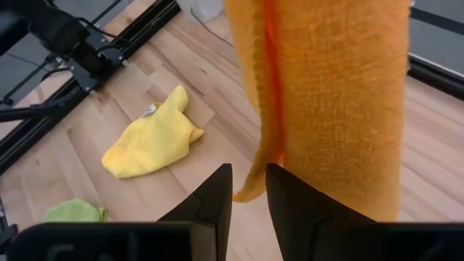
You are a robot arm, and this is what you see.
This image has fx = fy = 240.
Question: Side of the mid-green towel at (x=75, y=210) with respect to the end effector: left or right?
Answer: left

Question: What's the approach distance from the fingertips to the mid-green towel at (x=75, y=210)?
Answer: roughly 0.247 m

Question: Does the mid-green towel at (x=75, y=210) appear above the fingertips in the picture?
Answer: no

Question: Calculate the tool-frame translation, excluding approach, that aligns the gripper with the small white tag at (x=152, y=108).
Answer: left by 0.176 m / down by 0.072 m

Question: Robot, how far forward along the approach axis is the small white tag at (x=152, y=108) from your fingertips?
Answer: roughly 0.382 m

